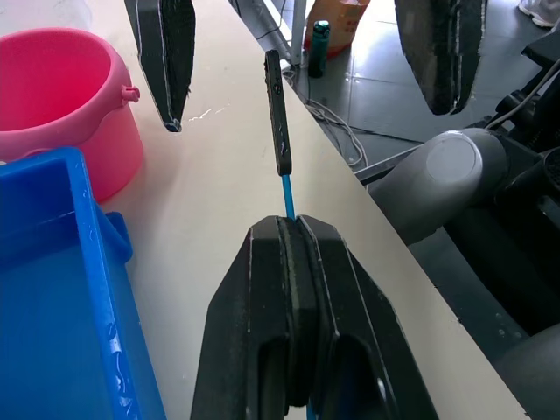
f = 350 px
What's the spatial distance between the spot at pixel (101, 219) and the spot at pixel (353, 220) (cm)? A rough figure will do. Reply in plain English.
The spot at pixel (101, 219) and the spot at pixel (353, 220) are 18 centimeters apart.
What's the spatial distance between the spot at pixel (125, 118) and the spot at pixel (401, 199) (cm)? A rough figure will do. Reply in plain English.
The spot at pixel (125, 118) and the spot at pixel (401, 199) are 34 centimeters apart.
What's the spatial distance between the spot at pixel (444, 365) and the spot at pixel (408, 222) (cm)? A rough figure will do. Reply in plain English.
The spot at pixel (444, 365) and the spot at pixel (408, 222) are 25 centimeters apart.
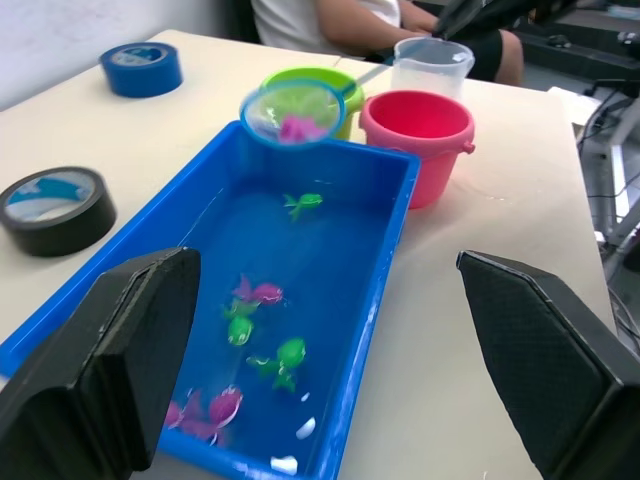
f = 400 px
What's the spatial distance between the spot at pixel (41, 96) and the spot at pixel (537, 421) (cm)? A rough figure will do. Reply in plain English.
The spot at pixel (41, 96) and the spot at pixel (537, 421) are 77 centimeters apart.
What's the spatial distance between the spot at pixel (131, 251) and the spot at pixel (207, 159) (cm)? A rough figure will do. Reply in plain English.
The spot at pixel (131, 251) and the spot at pixel (207, 159) are 11 centimeters apart.
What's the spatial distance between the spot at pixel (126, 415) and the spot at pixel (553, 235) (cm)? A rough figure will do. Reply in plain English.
The spot at pixel (126, 415) and the spot at pixel (553, 235) are 45 centimeters apart.
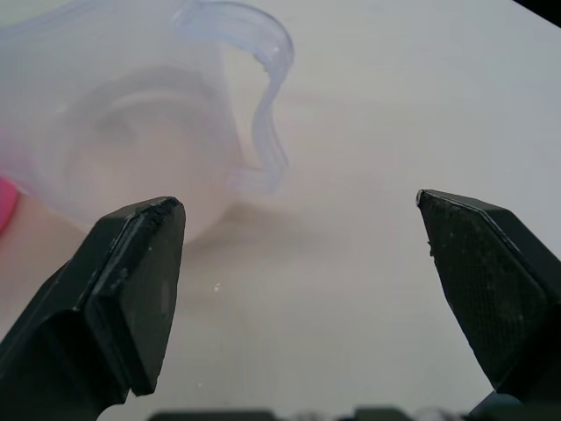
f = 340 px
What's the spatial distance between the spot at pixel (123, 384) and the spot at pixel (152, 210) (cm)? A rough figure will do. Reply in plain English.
The spot at pixel (123, 384) and the spot at pixel (152, 210) are 4 centimeters apart.
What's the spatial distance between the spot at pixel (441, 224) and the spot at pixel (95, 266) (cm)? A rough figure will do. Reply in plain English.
The spot at pixel (441, 224) and the spot at pixel (95, 266) are 8 centimeters apart.
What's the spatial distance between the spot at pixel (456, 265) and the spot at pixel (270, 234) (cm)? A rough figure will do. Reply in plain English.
The spot at pixel (456, 265) and the spot at pixel (270, 234) are 9 centimeters apart.
